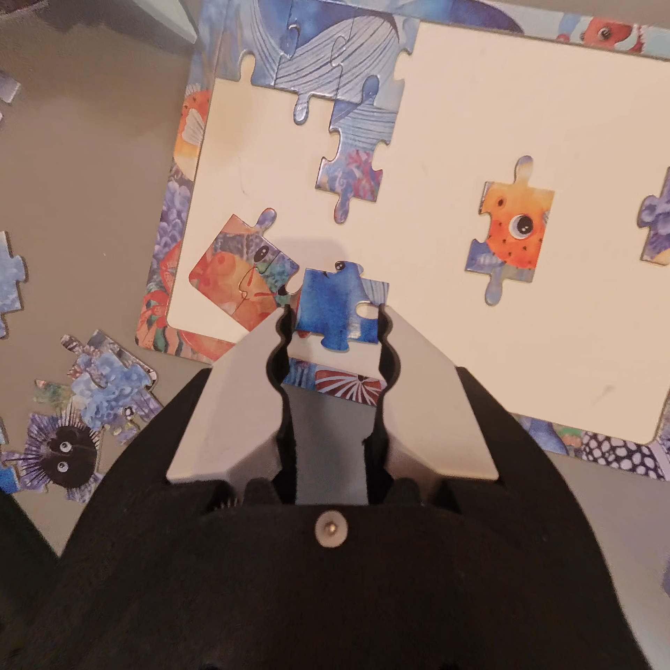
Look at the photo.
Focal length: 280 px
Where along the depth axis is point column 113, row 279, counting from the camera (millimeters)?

Around 165mm.

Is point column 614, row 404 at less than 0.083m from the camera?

No.

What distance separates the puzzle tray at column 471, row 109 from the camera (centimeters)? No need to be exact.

Close to 15cm.

